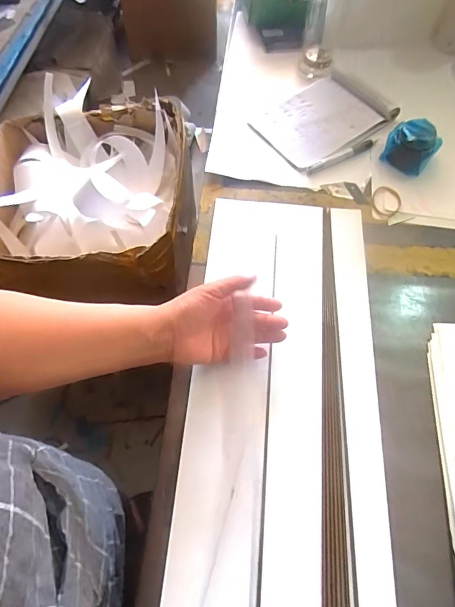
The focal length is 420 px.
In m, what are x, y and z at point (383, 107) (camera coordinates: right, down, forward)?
(0.248, -0.313, 0.670)

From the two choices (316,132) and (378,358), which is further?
(316,132)

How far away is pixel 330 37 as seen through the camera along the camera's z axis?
0.73 metres

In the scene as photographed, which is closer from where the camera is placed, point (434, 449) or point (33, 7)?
point (434, 449)

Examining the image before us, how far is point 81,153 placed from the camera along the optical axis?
111.7cm

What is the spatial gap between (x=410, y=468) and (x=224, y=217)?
0.38 meters

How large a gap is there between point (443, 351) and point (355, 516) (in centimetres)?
21.1

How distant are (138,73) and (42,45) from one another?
741 millimetres

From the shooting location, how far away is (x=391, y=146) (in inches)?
24.58

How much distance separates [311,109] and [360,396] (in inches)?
18.97

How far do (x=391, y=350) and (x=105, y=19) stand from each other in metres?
2.35

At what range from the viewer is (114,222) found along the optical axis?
1011mm

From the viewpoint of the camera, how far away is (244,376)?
468mm

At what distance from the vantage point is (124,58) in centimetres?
235.1

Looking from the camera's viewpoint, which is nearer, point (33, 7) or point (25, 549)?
point (25, 549)

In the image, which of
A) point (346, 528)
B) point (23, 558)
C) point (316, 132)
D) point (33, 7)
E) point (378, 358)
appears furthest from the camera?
point (33, 7)

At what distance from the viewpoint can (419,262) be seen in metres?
0.56

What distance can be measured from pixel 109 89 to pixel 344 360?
2.04 metres

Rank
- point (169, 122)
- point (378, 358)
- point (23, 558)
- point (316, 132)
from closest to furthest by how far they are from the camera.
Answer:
point (23, 558) < point (378, 358) < point (316, 132) < point (169, 122)

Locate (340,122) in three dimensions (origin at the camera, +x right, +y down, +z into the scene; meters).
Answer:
(0.179, -0.288, 0.667)

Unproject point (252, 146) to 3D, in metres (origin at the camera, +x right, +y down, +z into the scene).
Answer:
(0.040, -0.246, 0.657)

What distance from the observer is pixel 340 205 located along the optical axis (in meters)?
0.60

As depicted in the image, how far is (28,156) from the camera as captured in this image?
1023 millimetres
